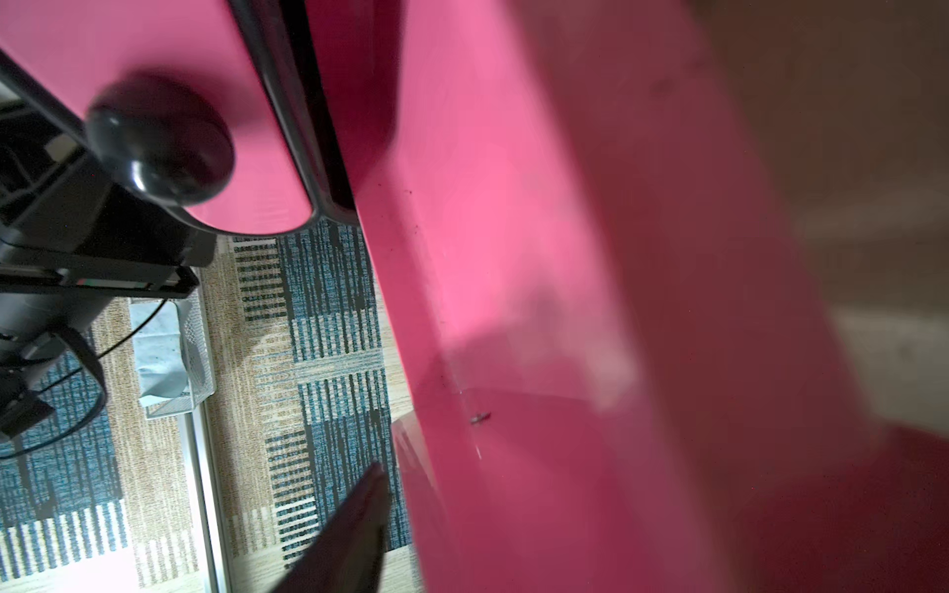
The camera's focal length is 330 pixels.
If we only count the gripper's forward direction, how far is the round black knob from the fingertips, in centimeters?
Around 2.4 centimeters
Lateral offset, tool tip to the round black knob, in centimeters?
Left: 7.6 centimeters
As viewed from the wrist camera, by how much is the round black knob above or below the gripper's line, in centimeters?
Up: 8.4 centimeters
